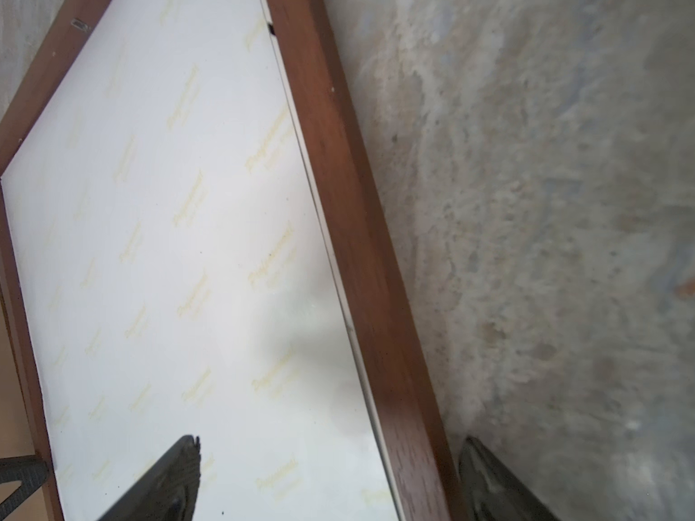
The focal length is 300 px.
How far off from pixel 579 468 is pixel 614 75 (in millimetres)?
98

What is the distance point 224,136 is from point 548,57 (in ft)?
0.376

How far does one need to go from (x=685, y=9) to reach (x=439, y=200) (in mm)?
64

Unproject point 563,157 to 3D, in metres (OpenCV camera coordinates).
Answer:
(0.058, -0.026, 0.087)

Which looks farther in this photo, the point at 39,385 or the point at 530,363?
the point at 39,385

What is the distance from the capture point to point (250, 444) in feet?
0.432

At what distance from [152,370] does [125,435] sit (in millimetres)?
56

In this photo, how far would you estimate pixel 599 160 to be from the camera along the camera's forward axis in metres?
0.084

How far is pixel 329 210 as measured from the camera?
0.351 feet

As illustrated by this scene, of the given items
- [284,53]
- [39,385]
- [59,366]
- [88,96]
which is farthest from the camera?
[39,385]

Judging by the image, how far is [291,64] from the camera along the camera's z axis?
10.9cm

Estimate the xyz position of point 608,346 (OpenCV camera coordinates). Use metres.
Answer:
(0.069, 0.022, 0.083)

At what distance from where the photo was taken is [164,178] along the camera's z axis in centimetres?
15.1

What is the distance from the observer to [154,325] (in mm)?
161

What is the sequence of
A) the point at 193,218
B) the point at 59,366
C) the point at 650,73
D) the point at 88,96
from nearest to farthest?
the point at 650,73
the point at 193,218
the point at 88,96
the point at 59,366

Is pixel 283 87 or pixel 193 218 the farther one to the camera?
pixel 193 218

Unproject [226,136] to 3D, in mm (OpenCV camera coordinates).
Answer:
(-52, -49, 130)

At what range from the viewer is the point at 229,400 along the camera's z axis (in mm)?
137

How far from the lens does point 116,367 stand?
182mm

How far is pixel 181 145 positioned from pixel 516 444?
17.5 centimetres

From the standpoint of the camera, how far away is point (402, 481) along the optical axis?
99 mm

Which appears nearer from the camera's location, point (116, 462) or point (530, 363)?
point (530, 363)

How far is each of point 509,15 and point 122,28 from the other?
181 mm
